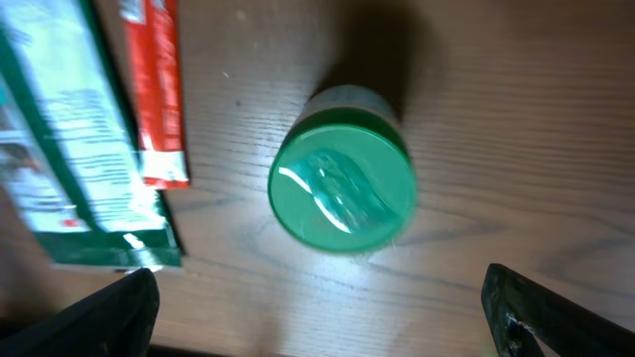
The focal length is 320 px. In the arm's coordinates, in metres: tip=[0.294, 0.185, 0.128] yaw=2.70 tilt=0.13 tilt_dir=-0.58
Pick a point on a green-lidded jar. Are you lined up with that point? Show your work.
Green-lidded jar: pixel (342, 181)
Going straight down, the gripper lands at: (329, 211)
Gap right in the image ≈ 0.004 m
Gap up in the image ≈ 0.014 m
Image right, in the arm's axes = (cos(yaw), sin(yaw)) = (cos(2.70), sin(2.70)) = (-0.904, 0.427)
Image up, in the arm's axes = (-sin(yaw), cos(yaw)) = (-0.427, -0.904)
Move = gap right · image right + gap up · image up = 0.004 · (-0.904, 0.427) + 0.014 · (-0.427, -0.904) = (-0.010, -0.011) m
Goal = tip + move = (0.294, 0.185) + (-0.010, -0.011) = (0.284, 0.174) m
Length of the move = √((-0.010)² + (-0.011)²) = 0.015 m
Lined up (within 0.02 m)? 0.015 < 0.02, so yes
